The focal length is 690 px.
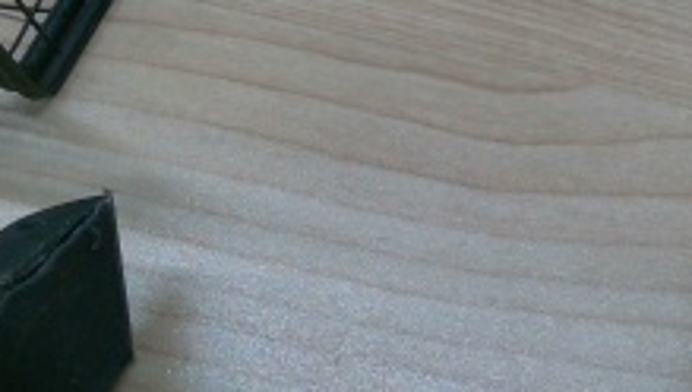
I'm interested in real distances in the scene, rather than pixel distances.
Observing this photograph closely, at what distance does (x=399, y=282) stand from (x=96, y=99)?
5.9 cm

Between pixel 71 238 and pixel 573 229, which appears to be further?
pixel 573 229

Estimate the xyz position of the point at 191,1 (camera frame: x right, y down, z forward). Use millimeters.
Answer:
(-28, -35, 125)

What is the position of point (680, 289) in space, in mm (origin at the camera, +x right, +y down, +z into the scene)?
(48, 13, 96)

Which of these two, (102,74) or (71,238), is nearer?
(71,238)

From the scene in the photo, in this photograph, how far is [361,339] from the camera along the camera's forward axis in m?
0.097

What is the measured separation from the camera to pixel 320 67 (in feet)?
0.383

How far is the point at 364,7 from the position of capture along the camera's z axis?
0.122 m

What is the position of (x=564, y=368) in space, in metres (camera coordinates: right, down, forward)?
(0.030, 0.024, 0.093)

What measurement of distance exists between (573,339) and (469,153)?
3.2cm

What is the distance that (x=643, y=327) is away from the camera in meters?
0.094

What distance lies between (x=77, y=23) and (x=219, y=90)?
29 millimetres

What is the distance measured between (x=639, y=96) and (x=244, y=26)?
69 millimetres

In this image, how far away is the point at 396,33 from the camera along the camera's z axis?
0.119 meters

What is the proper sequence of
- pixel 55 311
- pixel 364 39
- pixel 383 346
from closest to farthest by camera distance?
pixel 55 311 < pixel 383 346 < pixel 364 39

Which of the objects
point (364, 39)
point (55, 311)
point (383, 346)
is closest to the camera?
point (55, 311)

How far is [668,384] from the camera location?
0.091 m

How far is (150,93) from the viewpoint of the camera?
117 mm

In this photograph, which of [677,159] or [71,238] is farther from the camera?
[677,159]

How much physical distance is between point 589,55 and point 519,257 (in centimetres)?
4.0

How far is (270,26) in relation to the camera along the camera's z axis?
4.78 inches

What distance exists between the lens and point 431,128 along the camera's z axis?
0.110 meters

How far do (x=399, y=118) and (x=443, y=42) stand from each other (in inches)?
0.68
